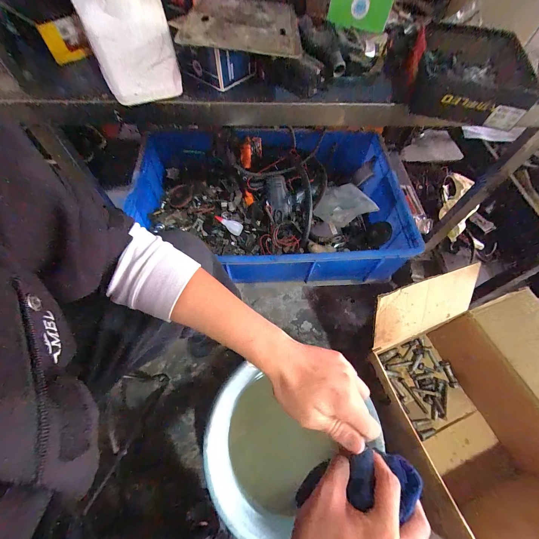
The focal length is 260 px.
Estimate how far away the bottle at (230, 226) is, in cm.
74.2
